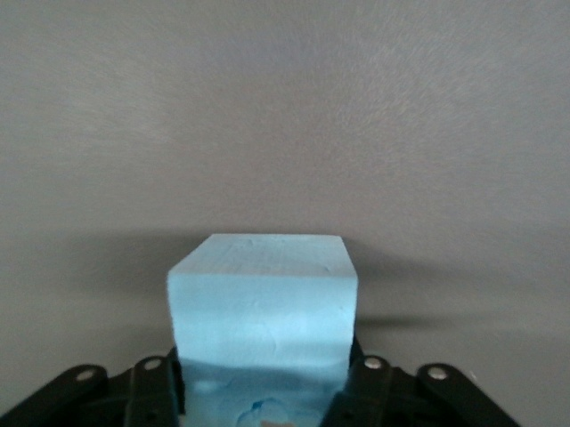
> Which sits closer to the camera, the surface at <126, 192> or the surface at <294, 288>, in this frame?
surface at <294, 288>
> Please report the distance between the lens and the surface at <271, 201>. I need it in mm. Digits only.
161
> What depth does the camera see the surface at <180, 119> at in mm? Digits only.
161
